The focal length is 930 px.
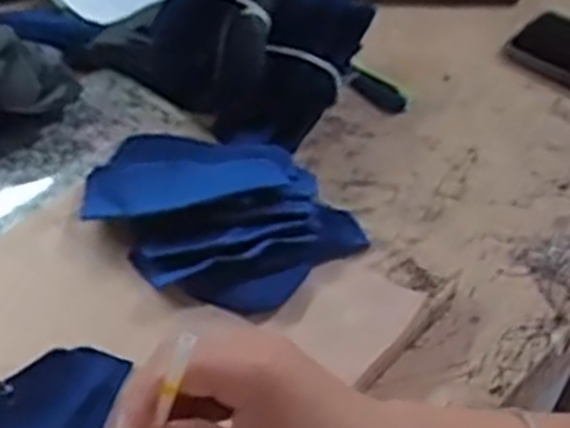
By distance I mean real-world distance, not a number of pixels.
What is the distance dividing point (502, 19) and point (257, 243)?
0.37 m

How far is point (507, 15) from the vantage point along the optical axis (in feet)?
2.59

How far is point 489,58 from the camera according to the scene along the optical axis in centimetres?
73.7

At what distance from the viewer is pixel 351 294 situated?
1.733 ft

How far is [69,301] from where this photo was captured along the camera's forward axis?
0.52 m

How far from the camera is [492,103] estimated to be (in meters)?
0.70

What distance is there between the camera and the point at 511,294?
22.49 inches

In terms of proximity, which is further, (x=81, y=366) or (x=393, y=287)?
(x=393, y=287)

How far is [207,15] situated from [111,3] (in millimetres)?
194

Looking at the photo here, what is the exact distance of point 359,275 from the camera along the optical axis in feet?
1.77

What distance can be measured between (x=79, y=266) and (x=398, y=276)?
18.5cm

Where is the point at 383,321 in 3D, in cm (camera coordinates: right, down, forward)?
(5.5, 6.0, 51.8)

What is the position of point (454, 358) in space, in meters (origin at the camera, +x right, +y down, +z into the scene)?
(0.099, 0.084, 0.538)

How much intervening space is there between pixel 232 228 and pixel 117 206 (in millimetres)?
66

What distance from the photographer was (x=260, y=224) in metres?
0.54

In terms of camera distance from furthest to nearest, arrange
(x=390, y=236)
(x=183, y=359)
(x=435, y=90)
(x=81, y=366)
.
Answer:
(x=435, y=90)
(x=390, y=236)
(x=81, y=366)
(x=183, y=359)

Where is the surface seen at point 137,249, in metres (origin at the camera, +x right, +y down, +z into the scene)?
(-0.084, 0.021, 0.537)

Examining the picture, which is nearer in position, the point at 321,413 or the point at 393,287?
the point at 321,413

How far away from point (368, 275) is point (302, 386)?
158 mm

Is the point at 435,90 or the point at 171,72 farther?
the point at 435,90

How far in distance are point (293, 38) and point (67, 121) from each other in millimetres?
161

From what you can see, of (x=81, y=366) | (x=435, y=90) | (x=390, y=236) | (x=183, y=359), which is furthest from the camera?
(x=435, y=90)

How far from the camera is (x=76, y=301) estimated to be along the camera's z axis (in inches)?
20.44
